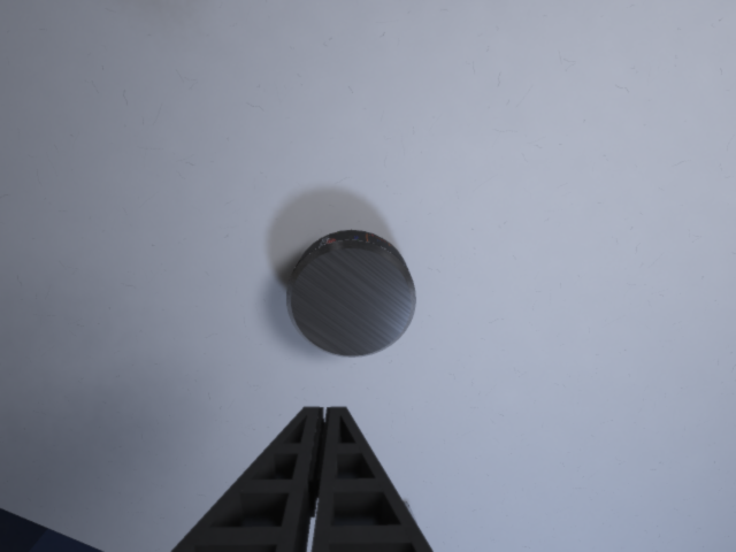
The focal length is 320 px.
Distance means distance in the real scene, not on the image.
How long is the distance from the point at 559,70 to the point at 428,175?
96mm

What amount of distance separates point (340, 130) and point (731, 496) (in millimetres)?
527

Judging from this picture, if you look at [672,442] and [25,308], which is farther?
[672,442]

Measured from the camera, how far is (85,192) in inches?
8.38

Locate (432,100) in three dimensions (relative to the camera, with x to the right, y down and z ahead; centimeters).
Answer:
(4.0, -10.7, 19.8)

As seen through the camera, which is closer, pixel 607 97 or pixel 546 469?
pixel 607 97

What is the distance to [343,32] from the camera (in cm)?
18.4

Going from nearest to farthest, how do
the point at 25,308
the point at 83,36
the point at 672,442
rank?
the point at 83,36 < the point at 25,308 < the point at 672,442

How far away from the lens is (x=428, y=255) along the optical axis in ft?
0.768

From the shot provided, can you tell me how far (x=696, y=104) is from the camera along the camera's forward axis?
20.2 cm

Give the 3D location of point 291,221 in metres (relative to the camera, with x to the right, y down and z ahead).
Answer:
(-0.053, -0.038, 0.223)

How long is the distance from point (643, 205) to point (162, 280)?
344 millimetres

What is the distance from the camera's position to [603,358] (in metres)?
0.270

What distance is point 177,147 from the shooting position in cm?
20.4

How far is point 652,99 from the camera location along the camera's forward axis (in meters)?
0.200

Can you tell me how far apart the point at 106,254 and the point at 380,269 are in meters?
0.194

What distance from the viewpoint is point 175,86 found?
19.2cm

